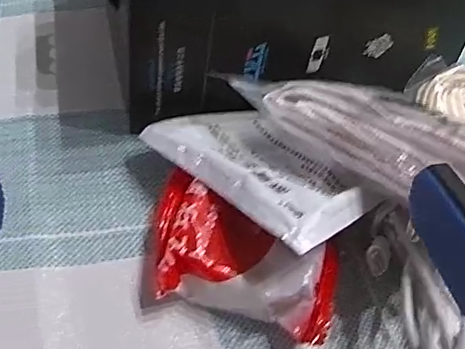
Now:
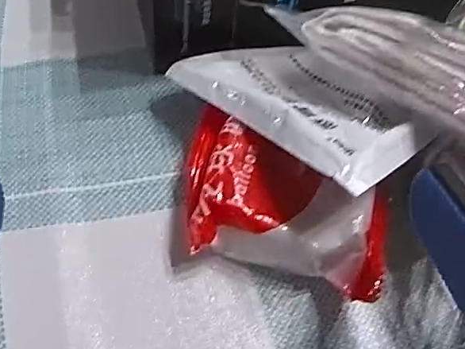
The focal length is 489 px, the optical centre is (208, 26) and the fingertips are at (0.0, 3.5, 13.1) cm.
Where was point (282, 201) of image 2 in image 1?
[239, 255]
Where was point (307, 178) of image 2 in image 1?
[262, 236]
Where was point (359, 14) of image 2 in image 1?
[316, 88]
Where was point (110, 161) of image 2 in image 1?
[88, 212]
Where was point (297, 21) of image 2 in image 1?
[260, 93]
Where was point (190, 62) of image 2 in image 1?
[162, 125]
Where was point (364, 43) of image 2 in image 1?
[319, 115]
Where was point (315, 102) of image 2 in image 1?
[273, 167]
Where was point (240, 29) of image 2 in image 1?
[209, 96]
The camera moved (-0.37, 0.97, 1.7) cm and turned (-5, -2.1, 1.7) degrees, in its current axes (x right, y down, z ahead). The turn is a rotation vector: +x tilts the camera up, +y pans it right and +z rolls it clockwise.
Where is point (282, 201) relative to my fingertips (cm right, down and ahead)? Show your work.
In image 1: (239, 255)
Lens distortion: large, but it mostly cancels out here
Corrected for the turn = (239, 255) rotated by (5, 2.1, -1.7) degrees = (262, 204)
Shift in x = 262 − 282 = -20 px
Pixels from centre = 262 − 208 = 54 px
Depth = (focal length × move right − pixels from centre × move ahead) / shift = (489 × (-0.37) − 54 × 1.7) / (-20) = (-180.93 − 91.8) / (-20) = -272.73 / (-20) = 13.6 cm
Right of the camera ≈ 2.2 cm
Down from the camera ≈ 5.2 cm
From the fingertips = (right, down, depth) − fingertips = (2.2, 5.2, 13.6) − (0.0, 3.5, 13.1) = (2.2, 1.7, 0.5) cm
If I closed now, would that point be between the fingertips? maybe
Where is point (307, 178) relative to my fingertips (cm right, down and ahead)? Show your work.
In image 1: (262, 236)
Lens distortion: large, but it mostly cancels out here
Corrected for the turn = (262, 236) rotated by (5, 2.1, -1.7) degrees = (284, 186)
Shift in x = 284 − 307 = -23 px
Pixels from centre = 284 − 208 = 76 px
Depth = (focal length × move right − pixels from centre × move ahead) / shift = (489 × (-0.37) − 76 × 1.7) / (-23) = (-180.93 − 129.2) / (-23) = -310.13 / (-23) = 13.5 cm
Right of the camera ≈ 2.9 cm
Down from the camera ≈ 4.4 cm
From the fingertips = (right, down, depth) − fingertips = (2.9, 4.4, 13.5) − (0.0, 3.5, 13.1) = (2.9, 0.9, 0.4) cm
If I closed now, would that point be between the fingertips? maybe
